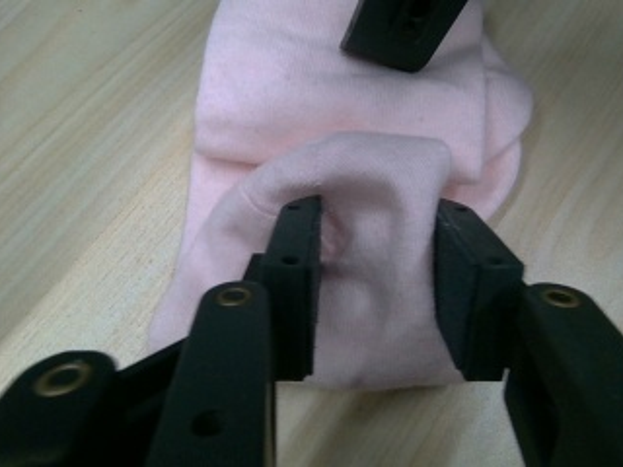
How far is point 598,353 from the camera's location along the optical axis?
0.055 meters

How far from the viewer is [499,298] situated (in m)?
0.071

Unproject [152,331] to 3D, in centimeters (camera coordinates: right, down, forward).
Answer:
(-3.8, 2.4, 10.5)

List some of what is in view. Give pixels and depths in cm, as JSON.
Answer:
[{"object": "sock", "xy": [361, 176], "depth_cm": 8.8}]

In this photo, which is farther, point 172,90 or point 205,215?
point 172,90

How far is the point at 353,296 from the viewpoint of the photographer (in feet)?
0.300

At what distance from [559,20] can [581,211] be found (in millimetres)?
72

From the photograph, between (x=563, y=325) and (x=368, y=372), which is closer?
(x=563, y=325)

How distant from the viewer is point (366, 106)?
0.335 ft

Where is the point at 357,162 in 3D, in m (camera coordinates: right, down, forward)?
(0.010, -0.015, 0.088)

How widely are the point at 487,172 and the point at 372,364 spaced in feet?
0.201

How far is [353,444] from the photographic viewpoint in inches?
4.10

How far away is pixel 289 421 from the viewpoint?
0.352ft

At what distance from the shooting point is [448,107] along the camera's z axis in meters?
0.104

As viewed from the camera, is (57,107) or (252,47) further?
(57,107)

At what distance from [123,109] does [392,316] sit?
112 millimetres

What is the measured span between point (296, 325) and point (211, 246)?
39 mm

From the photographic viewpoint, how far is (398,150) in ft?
0.290
